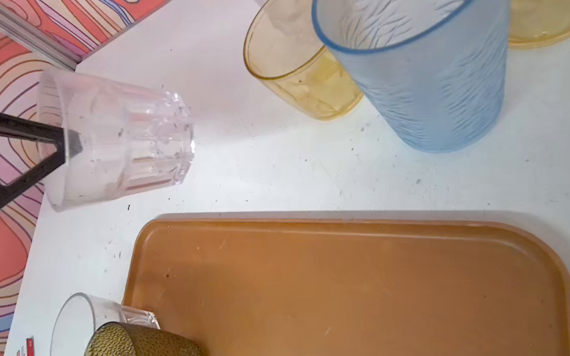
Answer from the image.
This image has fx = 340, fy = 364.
Give me the depth of point [137, 264].
39.6 centimetres, roughly.
Estimate how far point [553, 31] lies from point [188, 232] in the physical scene.
approx 32.8 centimetres
Estimate how far from the lens point [188, 232] is.
37.8 centimetres from the camera.
What is the depth value of point [356, 131]?
About 32.7 centimetres.
